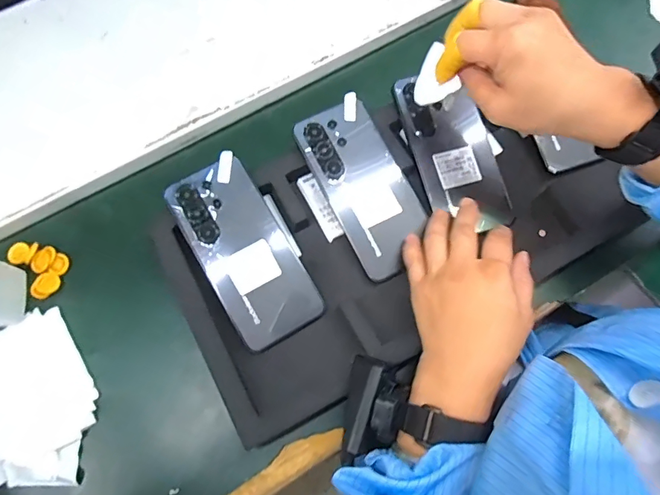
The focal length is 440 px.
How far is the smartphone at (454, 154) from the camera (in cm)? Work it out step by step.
Edge pixels: (395, 82), (508, 225)
True span across the view ≈ 18.0 cm
Apparent span = √((508 - 395)² + (225 - 82)²) = 182 px
Depth = focal length × true span / apparent span = 440 × 18.0 / 182 = 43.5 cm
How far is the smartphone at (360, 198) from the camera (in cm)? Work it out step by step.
Edge pixels: (317, 113), (400, 270)
True span across the view ≈ 16.7 cm
Apparent span = √((400 - 317)² + (270 - 113)²) = 178 px
Depth = focal length × true span / apparent span = 440 × 16.7 / 178 = 41.3 cm
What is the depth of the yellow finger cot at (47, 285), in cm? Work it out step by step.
Edge pixels: (31, 296), (59, 275)
True span across the view ≈ 3.2 cm
Apparent span = √((59 - 31)² + (296 - 275)²) = 35 px
Depth = focal length × true span / apparent span = 440 × 3.2 / 35 = 40.2 cm
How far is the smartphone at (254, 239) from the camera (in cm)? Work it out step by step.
Edge pixels: (199, 170), (292, 332)
True span across the view ≈ 16.8 cm
Apparent span = √((292 - 199)² + (332 - 170)²) = 187 px
Depth = focal length × true span / apparent span = 440 × 16.8 / 187 = 39.5 cm
